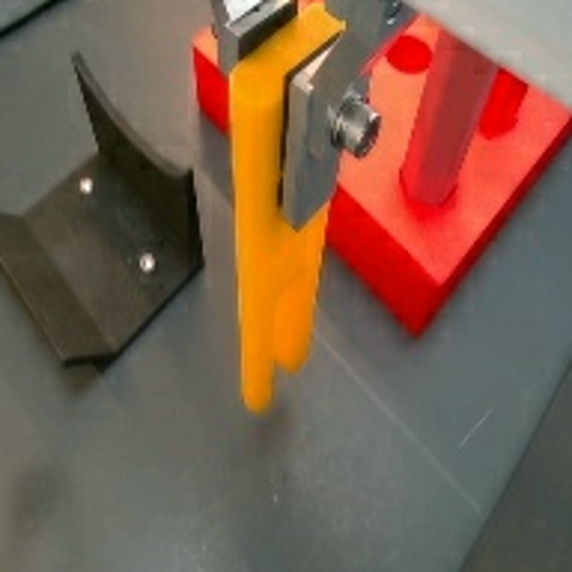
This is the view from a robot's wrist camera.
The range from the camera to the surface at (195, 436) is 27.6 cm.
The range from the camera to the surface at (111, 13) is 44.0 cm.
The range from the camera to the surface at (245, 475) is 27.0 cm.
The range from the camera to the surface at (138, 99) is 39.2 cm.
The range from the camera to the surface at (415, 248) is 27.9 cm.
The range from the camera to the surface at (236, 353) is 30.0 cm.
